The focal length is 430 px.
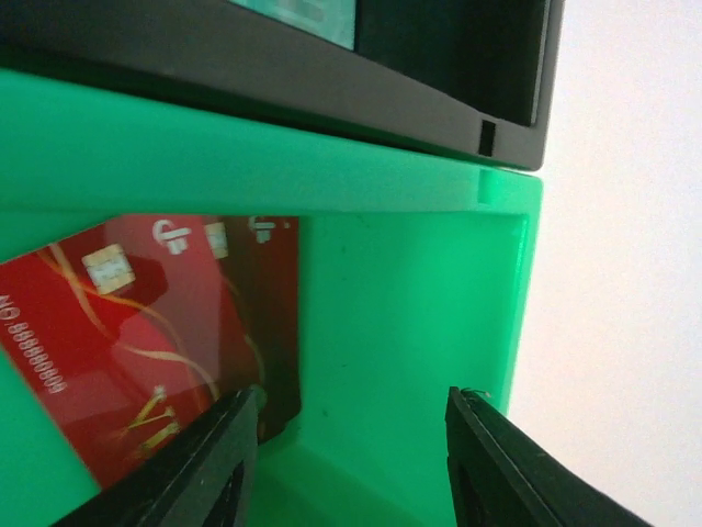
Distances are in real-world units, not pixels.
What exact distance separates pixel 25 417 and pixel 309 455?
3.59 inches

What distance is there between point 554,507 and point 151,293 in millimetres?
104

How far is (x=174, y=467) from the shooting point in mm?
62

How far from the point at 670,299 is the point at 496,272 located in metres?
0.216

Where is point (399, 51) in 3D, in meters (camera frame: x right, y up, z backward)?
(0.015, 0.061, -0.126)

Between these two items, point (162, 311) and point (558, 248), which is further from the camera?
point (558, 248)

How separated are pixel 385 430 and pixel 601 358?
21.4 centimetres

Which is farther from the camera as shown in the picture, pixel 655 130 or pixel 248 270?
pixel 655 130

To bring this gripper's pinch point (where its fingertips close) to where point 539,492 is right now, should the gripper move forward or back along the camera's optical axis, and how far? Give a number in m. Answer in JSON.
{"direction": "back", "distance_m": 0.040}

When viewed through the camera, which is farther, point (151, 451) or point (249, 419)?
point (151, 451)

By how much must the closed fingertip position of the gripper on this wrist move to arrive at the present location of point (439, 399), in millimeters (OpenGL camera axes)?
(24, -3, -19)

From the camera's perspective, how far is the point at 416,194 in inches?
2.86

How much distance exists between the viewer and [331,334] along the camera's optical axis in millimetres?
146

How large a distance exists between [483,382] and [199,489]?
7.0cm

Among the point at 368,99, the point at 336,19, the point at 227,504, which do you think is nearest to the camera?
the point at 368,99

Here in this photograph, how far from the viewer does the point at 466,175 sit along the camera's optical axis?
83mm

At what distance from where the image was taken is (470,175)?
84 millimetres

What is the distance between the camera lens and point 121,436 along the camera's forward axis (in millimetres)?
117

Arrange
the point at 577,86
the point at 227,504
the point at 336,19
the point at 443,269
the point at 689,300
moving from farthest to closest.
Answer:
the point at 577,86, the point at 689,300, the point at 336,19, the point at 443,269, the point at 227,504

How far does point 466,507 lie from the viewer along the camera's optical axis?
8.5cm

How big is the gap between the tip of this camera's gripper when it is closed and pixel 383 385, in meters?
0.035

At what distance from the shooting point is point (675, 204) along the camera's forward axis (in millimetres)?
245

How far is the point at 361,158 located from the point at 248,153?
0.061ft

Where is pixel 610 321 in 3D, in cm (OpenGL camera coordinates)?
(16.8, -3.9, -27.3)

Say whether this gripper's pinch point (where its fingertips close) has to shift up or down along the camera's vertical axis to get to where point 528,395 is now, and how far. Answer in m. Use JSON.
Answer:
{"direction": "down", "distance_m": 0.065}

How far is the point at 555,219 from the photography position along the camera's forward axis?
0.289 m

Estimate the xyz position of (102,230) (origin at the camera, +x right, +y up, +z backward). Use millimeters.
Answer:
(-61, 8, -106)
